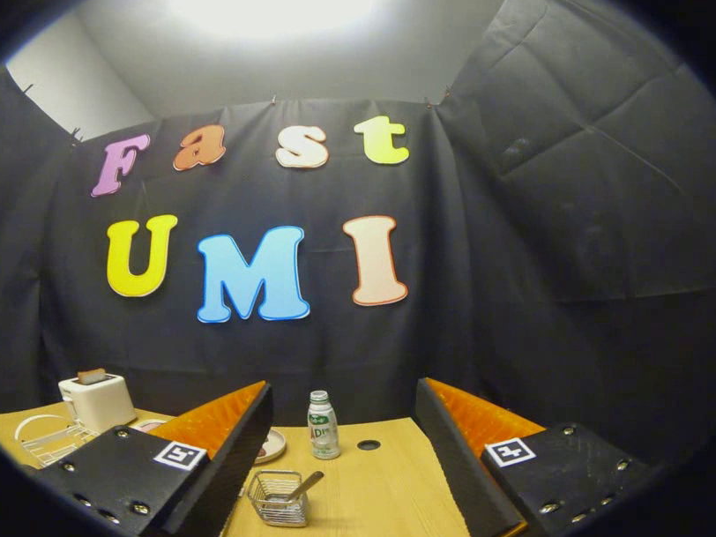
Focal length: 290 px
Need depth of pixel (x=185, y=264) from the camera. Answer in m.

~0.813 meters

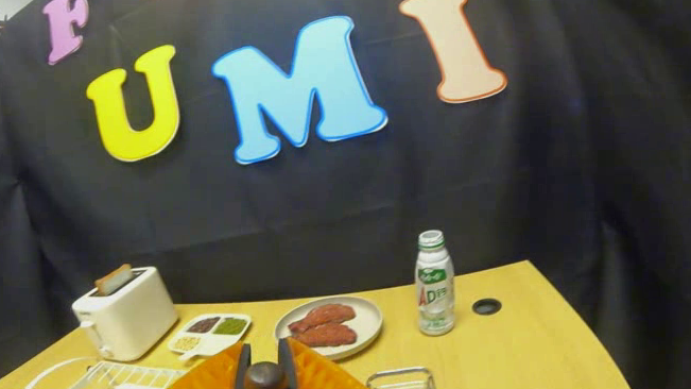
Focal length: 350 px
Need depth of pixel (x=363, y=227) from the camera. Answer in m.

~0.782 meters

